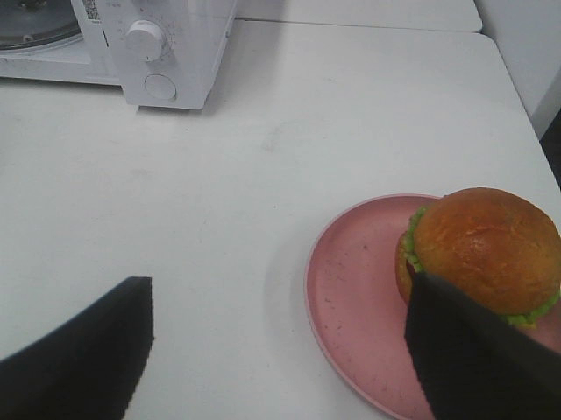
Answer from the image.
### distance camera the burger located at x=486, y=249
295 millimetres

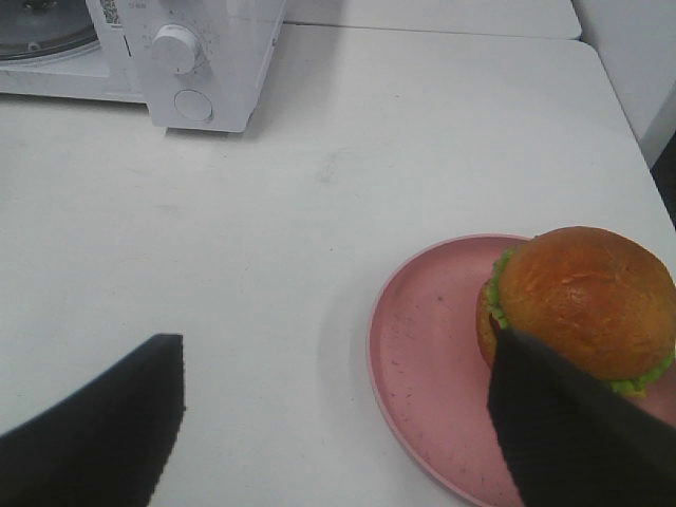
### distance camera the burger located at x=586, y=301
295 millimetres

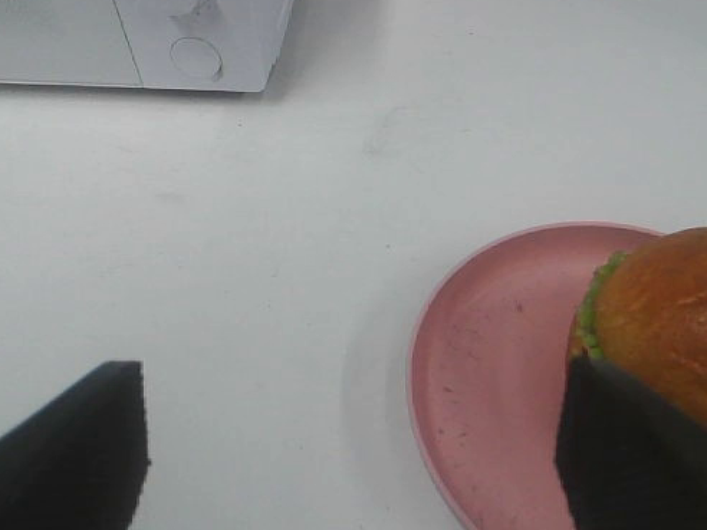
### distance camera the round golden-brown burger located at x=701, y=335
292 millimetres

